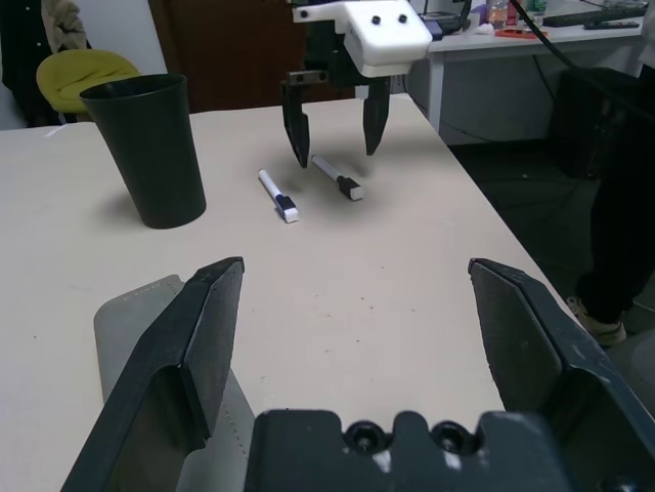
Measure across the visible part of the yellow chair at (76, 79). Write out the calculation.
Actual size ≈ 29.2 cm
Edge pixels: (48, 101), (111, 52)
Size in pixels = √((111 − 48)² + (101 − 52)²) = 80 px
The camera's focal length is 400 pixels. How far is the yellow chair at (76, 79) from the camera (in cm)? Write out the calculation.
Depth = focal length × actual size ÷ size in pixels = 400 × 29.2 ÷ 80 = 146.0 cm
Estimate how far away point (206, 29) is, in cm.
153.3
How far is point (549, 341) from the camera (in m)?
0.079
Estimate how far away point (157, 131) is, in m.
0.337
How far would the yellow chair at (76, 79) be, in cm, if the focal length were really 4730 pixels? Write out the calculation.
Depth = focal length × actual size ÷ size in pixels = 4730 × 29.2 ÷ 80 = 1726.5 cm
